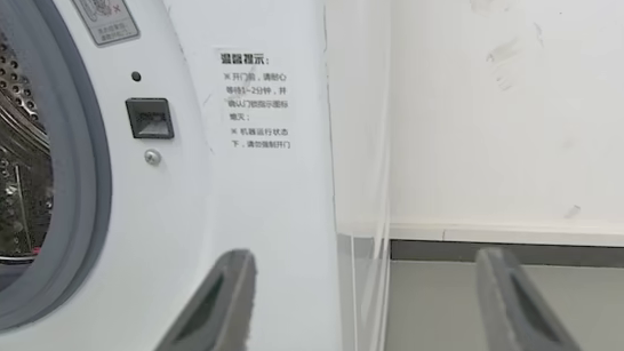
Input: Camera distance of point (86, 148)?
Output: 326 mm
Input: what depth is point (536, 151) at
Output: 874 mm
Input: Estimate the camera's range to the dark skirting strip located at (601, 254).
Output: 921 mm
